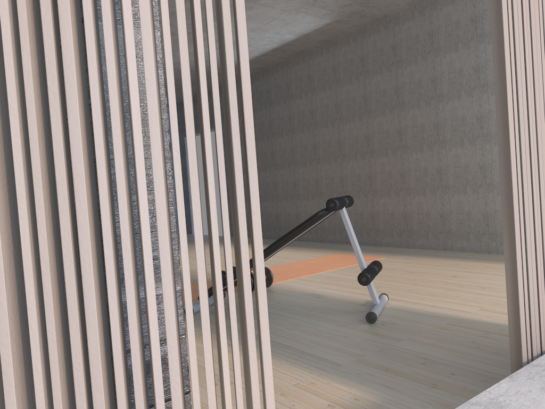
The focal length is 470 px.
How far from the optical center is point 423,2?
17.1 feet

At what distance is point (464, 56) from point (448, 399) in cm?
408

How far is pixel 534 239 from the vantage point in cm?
147

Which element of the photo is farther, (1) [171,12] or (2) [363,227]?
(2) [363,227]

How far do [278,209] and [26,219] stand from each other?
700cm

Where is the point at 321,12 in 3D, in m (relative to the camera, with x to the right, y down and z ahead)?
(0.55, -2.16, 5.31)

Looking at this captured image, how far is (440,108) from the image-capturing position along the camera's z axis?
5.15 meters

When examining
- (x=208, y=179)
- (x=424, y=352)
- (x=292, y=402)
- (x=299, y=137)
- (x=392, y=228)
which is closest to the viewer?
(x=208, y=179)

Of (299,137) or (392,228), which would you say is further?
(299,137)

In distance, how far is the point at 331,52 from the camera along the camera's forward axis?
6380 mm

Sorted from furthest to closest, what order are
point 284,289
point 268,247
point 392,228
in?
point 392,228 → point 284,289 → point 268,247

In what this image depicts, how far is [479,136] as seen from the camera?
15.8ft

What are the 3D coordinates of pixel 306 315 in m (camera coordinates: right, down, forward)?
(0.22, 0.72, 3.04)

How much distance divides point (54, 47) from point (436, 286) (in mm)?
3416

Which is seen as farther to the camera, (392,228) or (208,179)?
(392,228)

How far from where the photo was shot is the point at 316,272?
4.49 m

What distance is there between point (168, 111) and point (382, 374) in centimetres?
907

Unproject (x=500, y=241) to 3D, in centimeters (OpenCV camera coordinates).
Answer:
(229, 37, 475)

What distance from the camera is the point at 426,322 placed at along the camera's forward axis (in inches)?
106

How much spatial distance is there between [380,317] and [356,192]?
11.4ft

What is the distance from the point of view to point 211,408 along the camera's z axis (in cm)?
78

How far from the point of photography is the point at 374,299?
2.96 meters

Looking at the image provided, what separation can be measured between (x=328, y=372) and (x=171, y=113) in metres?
1.67
